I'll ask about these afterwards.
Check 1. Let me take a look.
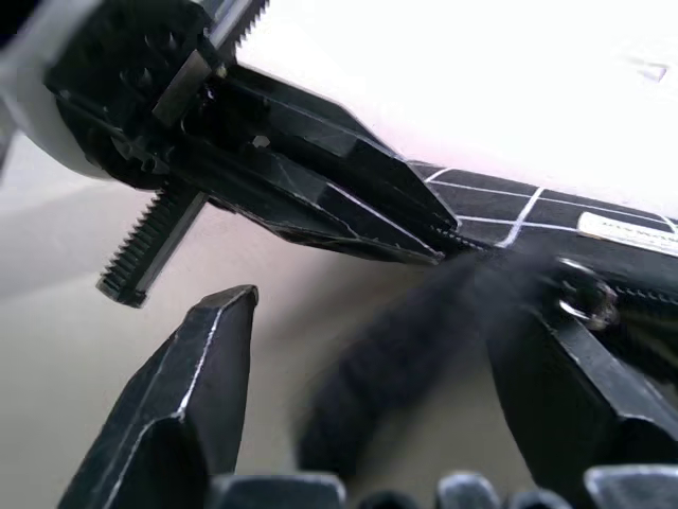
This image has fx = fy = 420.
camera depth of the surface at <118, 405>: 2.4 in
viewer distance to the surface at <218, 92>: 4.4 in
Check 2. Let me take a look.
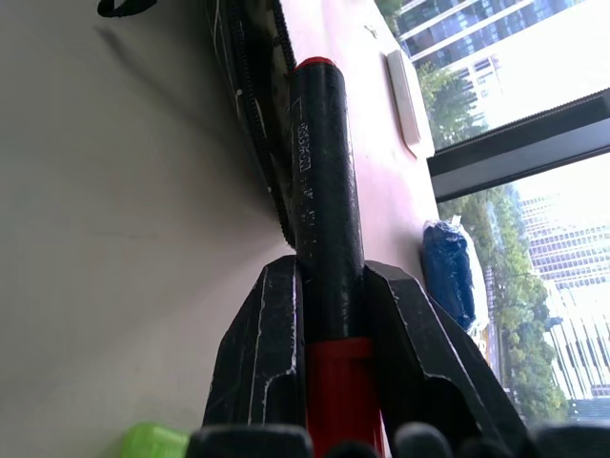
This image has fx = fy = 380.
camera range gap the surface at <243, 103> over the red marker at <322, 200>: 2.6 in
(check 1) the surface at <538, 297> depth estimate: 3.2 in
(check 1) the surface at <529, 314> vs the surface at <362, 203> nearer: the surface at <529, 314>
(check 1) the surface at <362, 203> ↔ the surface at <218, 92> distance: 2.0 in
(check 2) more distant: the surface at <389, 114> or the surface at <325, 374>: the surface at <389, 114>
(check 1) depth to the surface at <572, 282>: 3.3 in
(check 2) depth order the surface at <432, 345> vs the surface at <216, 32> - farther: the surface at <216, 32>
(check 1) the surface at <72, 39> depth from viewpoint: 3.4 in
